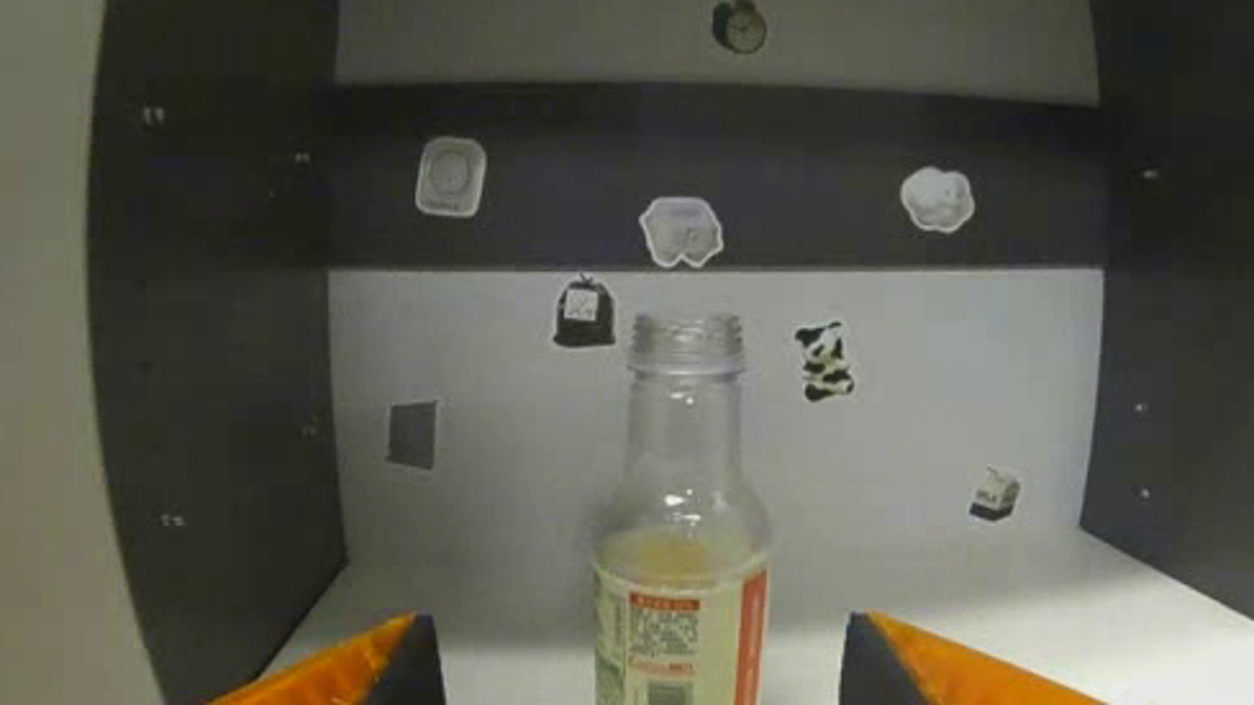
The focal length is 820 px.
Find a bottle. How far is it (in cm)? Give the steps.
Pixel: (683, 567)
Opposite edges: (596, 551), (768, 551)
Size in pixels = 768 - 596 = 172 px
Actual size ≈ 5.6 cm
Depth = focal length · actual size / size in pixels = 820 · 5.6 / 172 = 26.7 cm
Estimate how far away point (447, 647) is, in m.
0.361
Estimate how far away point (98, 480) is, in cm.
20.0
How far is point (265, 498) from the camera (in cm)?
33.5
